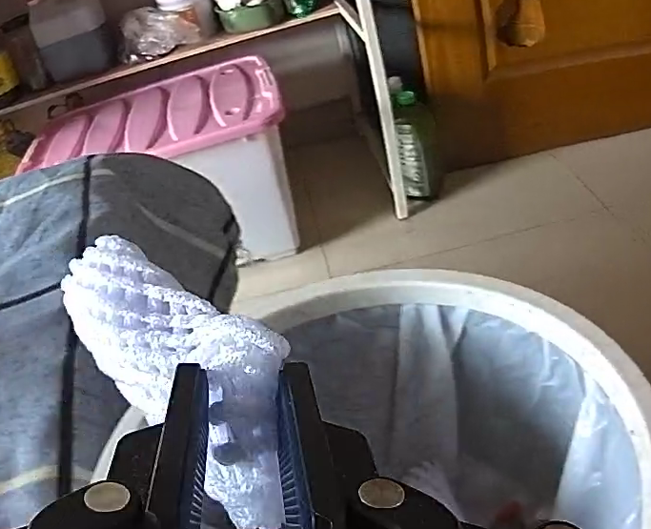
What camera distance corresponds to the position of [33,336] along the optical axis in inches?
12.35

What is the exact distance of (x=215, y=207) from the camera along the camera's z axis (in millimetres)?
570

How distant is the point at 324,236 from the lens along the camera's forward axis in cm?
120.7

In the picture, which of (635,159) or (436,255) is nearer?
(436,255)

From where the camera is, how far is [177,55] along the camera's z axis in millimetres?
1170

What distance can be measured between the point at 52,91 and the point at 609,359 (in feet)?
4.208

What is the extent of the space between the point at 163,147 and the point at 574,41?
896 mm

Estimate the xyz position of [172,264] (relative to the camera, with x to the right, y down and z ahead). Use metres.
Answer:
(-0.123, 0.000, 0.466)

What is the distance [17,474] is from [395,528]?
233 millimetres

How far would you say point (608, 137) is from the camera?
50.68 inches

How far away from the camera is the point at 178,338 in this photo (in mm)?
145

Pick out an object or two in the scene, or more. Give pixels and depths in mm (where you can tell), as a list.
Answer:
- bin (650, 417): 202 mm
- white foam net sleeve (154, 332)

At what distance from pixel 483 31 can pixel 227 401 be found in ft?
3.829

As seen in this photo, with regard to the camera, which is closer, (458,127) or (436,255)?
(436,255)

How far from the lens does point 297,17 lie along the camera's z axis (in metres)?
1.181

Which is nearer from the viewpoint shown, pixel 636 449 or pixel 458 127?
pixel 636 449

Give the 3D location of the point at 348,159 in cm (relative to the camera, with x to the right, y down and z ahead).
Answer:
(5.8, -25.2, 140.8)

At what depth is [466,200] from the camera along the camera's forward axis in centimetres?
120.7
